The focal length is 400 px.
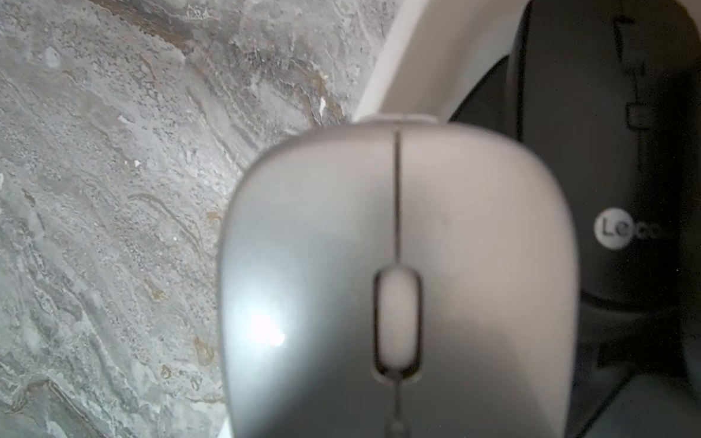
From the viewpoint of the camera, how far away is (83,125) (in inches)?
9.16

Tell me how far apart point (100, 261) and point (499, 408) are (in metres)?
0.25

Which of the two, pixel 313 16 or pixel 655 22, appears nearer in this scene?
pixel 655 22

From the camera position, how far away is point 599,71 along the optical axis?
9.3 cm

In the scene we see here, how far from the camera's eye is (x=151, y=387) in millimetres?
256

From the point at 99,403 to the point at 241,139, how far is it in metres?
0.20

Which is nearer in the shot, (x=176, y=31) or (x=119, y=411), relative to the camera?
(x=176, y=31)

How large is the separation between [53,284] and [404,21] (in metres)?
0.28

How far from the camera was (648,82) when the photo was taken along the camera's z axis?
0.297 ft

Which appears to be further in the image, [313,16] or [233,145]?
[233,145]

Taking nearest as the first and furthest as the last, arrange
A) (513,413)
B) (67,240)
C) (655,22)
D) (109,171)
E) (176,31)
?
(513,413)
(655,22)
(176,31)
(109,171)
(67,240)

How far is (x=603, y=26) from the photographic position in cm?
9.5

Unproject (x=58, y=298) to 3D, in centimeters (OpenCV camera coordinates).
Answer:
(-17.8, 4.6, 27.2)

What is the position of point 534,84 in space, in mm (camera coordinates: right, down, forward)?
(48, -33, 97)

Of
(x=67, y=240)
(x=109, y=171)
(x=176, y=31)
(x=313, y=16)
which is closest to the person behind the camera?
(x=313, y=16)

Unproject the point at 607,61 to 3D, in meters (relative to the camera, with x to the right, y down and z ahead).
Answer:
(0.066, -0.037, 0.093)

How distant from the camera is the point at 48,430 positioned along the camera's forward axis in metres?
0.31

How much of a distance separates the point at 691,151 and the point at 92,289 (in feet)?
0.96

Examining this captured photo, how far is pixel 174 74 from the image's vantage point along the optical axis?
20.3cm

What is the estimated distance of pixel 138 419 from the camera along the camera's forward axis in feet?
0.88

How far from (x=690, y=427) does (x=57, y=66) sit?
1.002 feet

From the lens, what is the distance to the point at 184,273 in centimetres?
22.7
